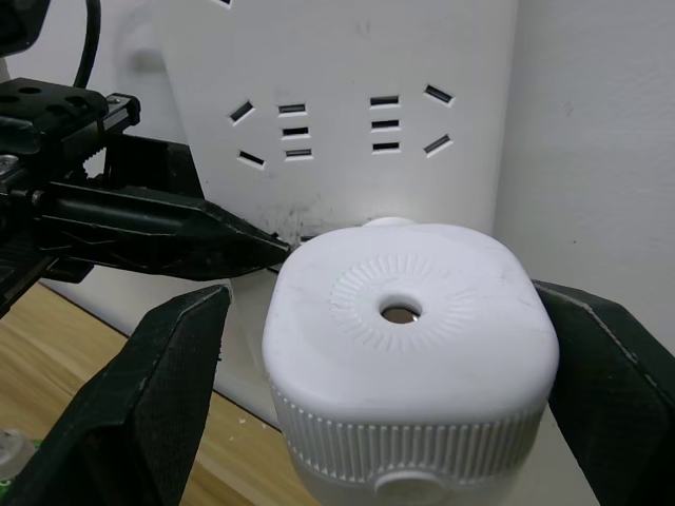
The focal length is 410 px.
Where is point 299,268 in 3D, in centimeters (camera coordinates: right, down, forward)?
(-0.9, 0.4, 9.1)

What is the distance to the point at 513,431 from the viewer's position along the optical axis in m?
0.07

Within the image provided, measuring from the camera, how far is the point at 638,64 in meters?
0.12

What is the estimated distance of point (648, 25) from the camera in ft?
0.36

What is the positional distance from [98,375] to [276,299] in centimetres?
3.4

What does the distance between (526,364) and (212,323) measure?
0.207ft

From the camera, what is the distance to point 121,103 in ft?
0.54

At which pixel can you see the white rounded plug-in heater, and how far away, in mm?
(406, 353), 71 mm

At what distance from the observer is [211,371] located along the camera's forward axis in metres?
0.09

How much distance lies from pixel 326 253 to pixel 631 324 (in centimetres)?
6.0

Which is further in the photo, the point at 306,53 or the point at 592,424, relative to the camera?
the point at 306,53

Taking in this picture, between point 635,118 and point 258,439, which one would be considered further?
point 258,439

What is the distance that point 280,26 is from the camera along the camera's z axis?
97mm

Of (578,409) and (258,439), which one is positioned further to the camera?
(258,439)

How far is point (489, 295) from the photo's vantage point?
0.264ft

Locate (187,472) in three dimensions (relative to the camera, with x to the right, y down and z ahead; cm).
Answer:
(-2.7, 3.9, 7.3)

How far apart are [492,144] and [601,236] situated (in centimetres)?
6.4

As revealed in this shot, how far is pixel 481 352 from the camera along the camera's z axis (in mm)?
70
